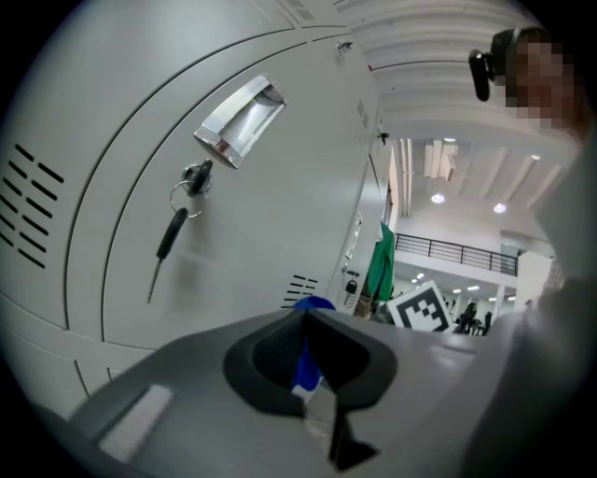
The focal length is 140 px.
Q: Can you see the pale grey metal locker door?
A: yes
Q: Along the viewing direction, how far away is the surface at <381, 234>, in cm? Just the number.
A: 112.0
